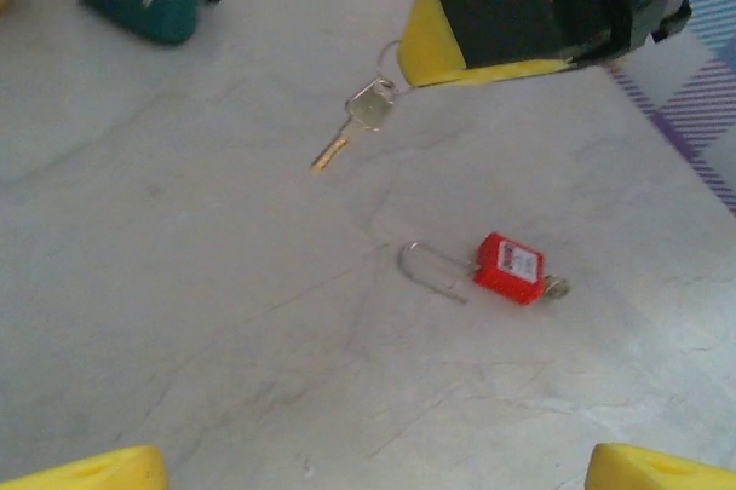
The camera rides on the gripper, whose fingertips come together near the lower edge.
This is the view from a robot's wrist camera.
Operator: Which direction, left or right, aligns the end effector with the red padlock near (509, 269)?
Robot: Right
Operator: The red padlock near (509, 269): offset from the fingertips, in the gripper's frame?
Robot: Right by 9.6 cm, down by 6.0 cm and forward by 24.0 cm
